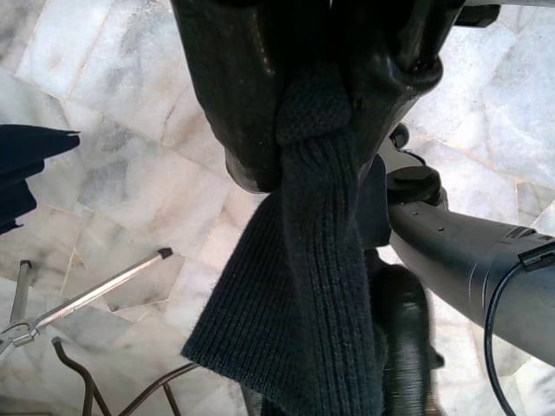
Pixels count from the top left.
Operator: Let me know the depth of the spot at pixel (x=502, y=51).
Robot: 690 mm.
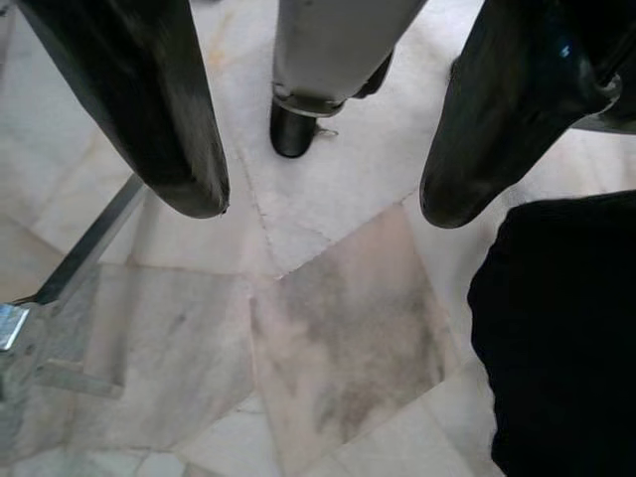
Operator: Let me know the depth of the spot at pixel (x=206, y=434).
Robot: 662 mm.
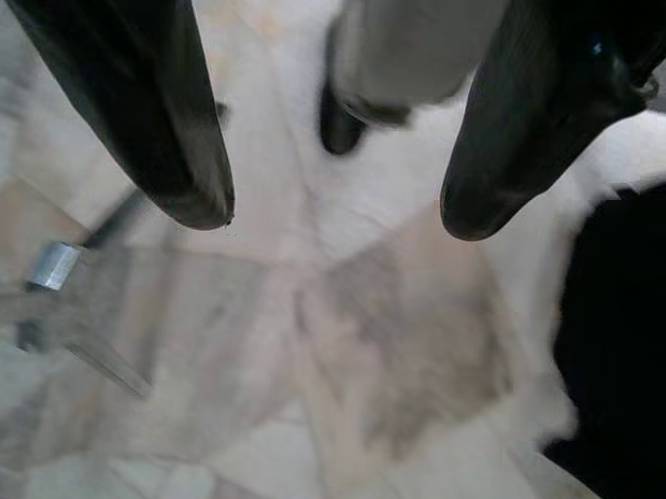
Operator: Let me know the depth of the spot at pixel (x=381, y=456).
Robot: 650 mm.
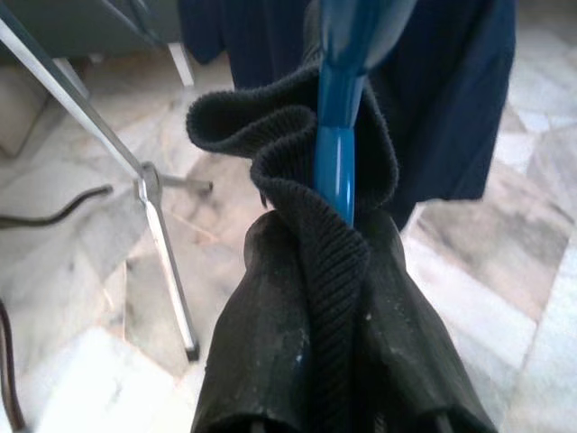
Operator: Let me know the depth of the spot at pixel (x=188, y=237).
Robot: 899 mm.
